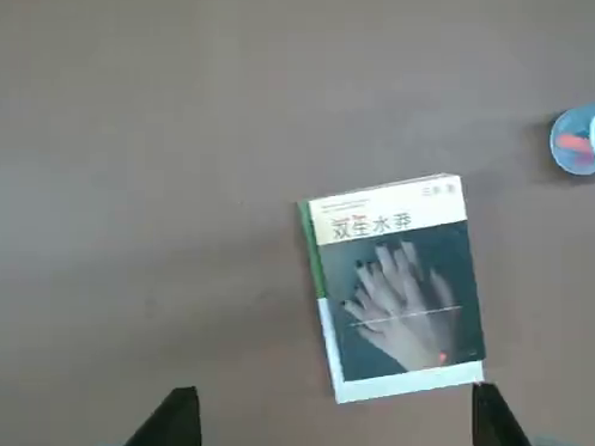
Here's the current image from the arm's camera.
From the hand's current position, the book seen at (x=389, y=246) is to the right.
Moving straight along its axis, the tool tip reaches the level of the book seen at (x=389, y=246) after 35.5cm.
